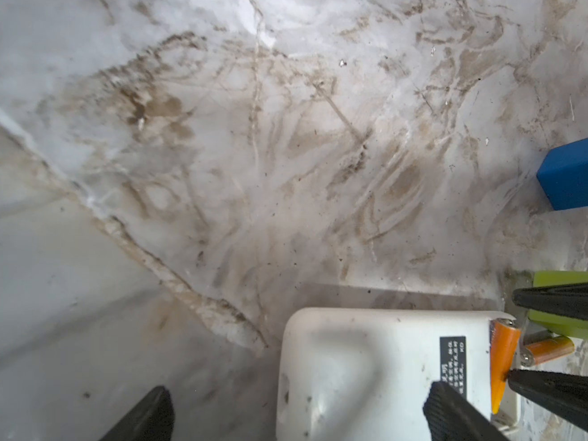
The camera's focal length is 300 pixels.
[request] Moving left or right — which one takes the gripper away from the orange battery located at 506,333?
[reply] left
[request] Name the horizontal side of the gripper, as seen in the picture, where the blue cube located at 580,174 is.
[reply] right
[request] Using the blue cube located at 580,174 as the origin, is the orange battery up or down along the image's vertical axis?
[reply] down
[request] Compared with the black sticker, which side is the blue cube located at 580,174 on in the image, left or right?
[reply] right
[request] For reaching the black sticker, does the blue cube located at 580,174 go up or down in the picture?
[reply] down
